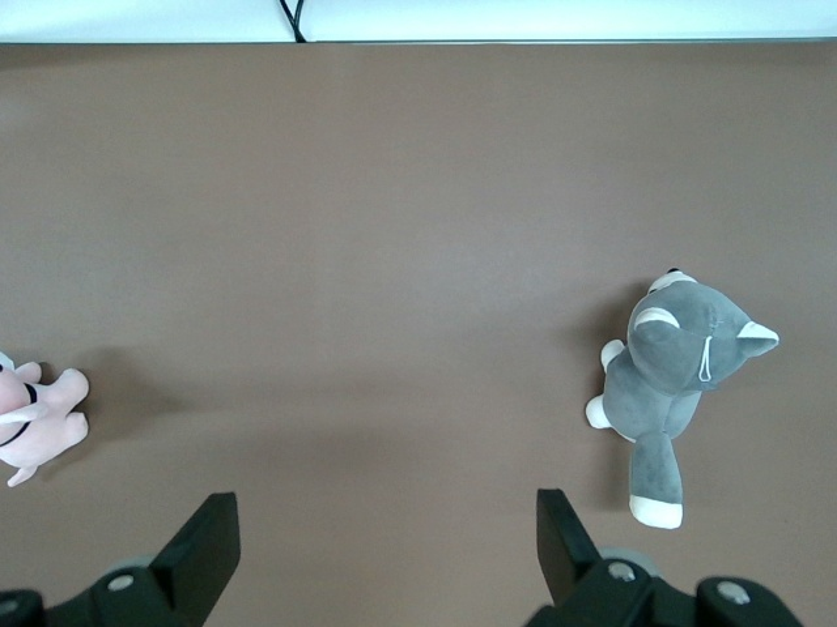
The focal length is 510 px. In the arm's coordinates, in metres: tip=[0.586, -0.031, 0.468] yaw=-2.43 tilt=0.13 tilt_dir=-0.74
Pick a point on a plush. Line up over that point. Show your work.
Plush: pixel (689, 336)
Spot straight below the gripper: (416, 369)
Error right in the image ≈ 0.268 m
Error up in the image ≈ 0.042 m
Image right, in the arm's axes = (cos(yaw), sin(yaw)) = (cos(-2.43), sin(-2.43)) = (-0.757, -0.653)
Image up, in the arm's axes = (-sin(yaw), cos(yaw)) = (0.653, -0.757)
Move = error right × image right + error up × image up = 0.268 × (-0.757, -0.653) + 0.042 × (0.653, -0.757) = (-0.175, -0.207) m
Goal = tip + move = (0.586, -0.031) + (-0.175, -0.207) = (0.411, -0.238) m
Length of the move = √((-0.175)² + (-0.207)²) = 0.271 m
Lined up to begin with (within 0.02 m)? 0.271 ≥ 0.02, so no
